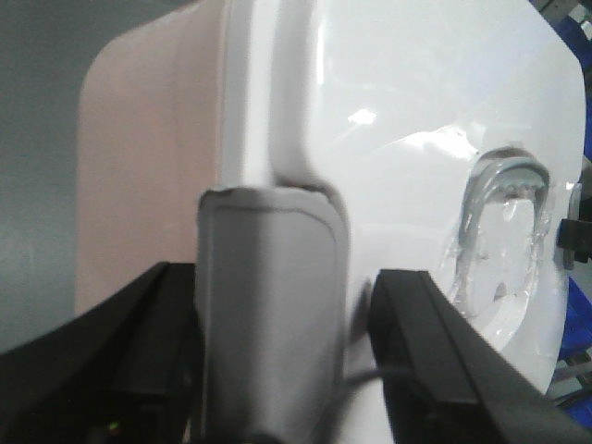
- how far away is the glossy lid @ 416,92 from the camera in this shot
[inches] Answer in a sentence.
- The distance from the camera to the glossy lid @ 416,92 is 4.9 inches.
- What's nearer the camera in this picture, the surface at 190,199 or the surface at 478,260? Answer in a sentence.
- The surface at 190,199 and the surface at 478,260 differ in depth, and the closer of them is the surface at 190,199.
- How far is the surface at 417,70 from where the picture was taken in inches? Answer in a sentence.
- From where the picture was taken, the surface at 417,70 is about 4.9 inches away.
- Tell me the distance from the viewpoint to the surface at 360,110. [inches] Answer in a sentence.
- Measured from the camera, the surface at 360,110 is 4.4 inches away.
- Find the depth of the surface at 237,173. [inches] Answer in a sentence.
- Relative to the camera, the surface at 237,173 sits at a depth of 4.3 inches.
